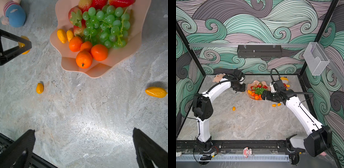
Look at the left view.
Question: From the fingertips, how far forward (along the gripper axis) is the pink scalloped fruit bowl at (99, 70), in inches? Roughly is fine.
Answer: 6 in

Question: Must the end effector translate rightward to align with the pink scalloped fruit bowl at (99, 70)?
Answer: yes

